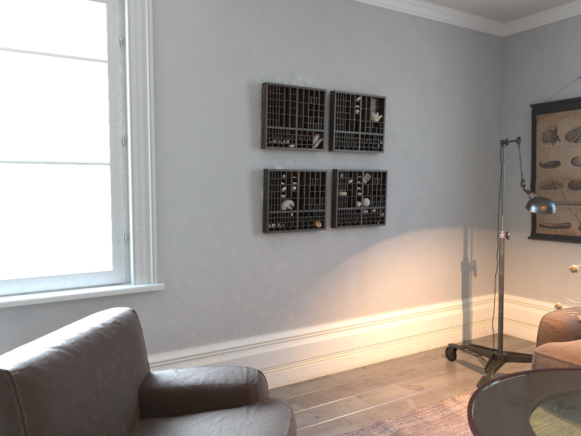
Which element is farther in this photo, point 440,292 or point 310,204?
point 440,292

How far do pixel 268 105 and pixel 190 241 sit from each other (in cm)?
99

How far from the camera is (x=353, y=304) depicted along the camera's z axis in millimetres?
3704

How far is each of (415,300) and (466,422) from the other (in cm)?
135

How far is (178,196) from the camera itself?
2.97 meters

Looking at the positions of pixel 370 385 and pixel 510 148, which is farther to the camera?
pixel 510 148

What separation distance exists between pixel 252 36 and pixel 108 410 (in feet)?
7.62

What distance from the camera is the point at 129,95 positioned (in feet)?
9.13

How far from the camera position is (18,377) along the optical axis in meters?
1.49

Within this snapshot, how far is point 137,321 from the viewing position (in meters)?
2.20

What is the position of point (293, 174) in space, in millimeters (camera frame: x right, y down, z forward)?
(17, -271, 3350)

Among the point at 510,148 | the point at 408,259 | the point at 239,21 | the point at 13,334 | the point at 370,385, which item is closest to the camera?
the point at 13,334

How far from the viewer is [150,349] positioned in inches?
115

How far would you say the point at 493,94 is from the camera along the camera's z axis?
4.45 meters

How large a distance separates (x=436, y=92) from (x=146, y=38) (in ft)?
7.73

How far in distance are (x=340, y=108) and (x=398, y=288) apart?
4.84ft

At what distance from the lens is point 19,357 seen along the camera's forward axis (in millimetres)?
1562

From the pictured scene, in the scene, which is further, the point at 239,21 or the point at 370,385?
the point at 370,385

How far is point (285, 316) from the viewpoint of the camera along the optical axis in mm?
3396

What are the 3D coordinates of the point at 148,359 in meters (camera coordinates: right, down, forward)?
(-0.82, 0.83, 2.90)

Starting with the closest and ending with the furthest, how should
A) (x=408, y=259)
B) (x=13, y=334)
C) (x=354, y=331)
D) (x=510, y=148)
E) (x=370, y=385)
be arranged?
(x=13, y=334) < (x=370, y=385) < (x=354, y=331) < (x=408, y=259) < (x=510, y=148)

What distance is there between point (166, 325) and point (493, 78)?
136 inches

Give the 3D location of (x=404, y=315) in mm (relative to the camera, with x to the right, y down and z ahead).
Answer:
(891, 788, 3941)
